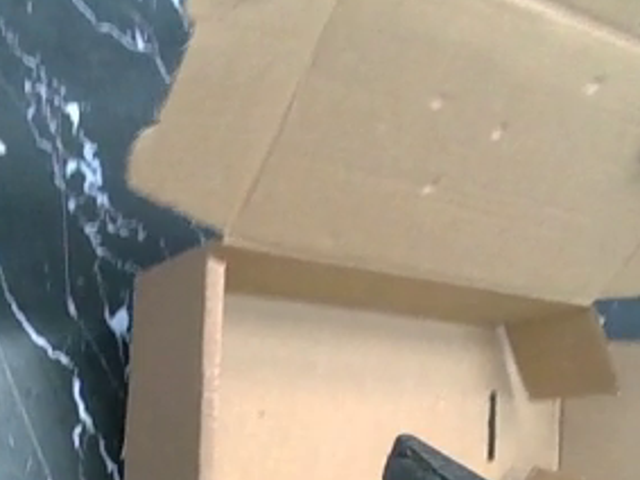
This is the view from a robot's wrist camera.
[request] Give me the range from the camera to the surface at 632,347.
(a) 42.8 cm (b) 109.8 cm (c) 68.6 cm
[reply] a
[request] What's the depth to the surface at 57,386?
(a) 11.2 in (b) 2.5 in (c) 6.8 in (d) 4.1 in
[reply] a
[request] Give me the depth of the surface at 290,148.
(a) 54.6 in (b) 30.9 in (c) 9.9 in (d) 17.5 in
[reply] c
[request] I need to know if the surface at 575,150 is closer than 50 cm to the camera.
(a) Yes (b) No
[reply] a
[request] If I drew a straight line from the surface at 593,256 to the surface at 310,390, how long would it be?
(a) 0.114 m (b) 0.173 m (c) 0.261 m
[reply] a
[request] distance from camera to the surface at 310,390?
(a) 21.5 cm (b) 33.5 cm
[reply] b
